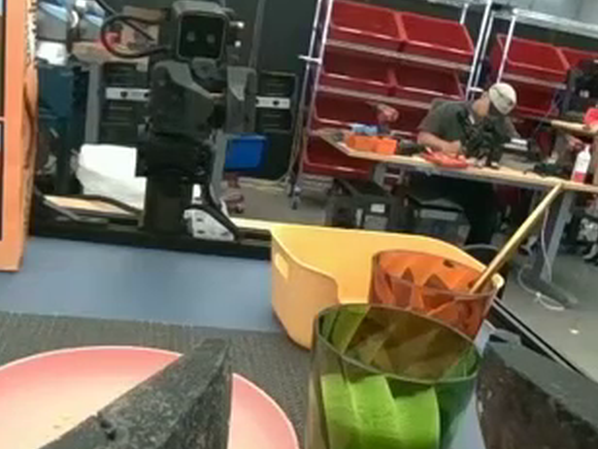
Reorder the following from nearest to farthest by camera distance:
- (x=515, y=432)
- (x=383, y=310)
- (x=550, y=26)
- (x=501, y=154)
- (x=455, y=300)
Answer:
(x=515, y=432), (x=383, y=310), (x=455, y=300), (x=501, y=154), (x=550, y=26)

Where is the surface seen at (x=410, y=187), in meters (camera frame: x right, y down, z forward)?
(0.577, -0.188, 3.273)

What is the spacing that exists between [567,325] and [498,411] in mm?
3350

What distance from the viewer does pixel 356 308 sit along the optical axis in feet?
1.161

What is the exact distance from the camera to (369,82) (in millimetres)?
4457

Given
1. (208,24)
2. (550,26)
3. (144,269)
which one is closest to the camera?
(208,24)

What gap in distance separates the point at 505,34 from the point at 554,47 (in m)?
0.367

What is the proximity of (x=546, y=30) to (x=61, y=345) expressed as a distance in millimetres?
5178

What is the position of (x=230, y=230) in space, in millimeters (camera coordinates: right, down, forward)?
(-84, 8, 762)

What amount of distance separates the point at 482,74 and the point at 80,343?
463.8 centimetres

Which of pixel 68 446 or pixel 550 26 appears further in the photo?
pixel 550 26

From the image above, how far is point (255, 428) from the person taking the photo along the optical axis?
381 millimetres

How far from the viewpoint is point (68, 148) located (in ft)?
8.795

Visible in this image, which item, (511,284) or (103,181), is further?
(511,284)

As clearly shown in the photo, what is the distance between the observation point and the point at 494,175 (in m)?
3.184

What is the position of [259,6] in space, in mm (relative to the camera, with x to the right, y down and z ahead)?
(-281, -1518, 4448)

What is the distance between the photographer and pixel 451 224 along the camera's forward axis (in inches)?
127.42

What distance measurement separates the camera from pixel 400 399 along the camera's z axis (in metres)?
0.291

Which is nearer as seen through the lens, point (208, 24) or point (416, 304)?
point (416, 304)

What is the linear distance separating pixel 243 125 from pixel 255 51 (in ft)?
13.382

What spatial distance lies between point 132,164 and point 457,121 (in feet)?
6.692

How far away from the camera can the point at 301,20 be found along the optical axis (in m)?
4.500

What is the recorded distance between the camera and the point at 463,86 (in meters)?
4.594
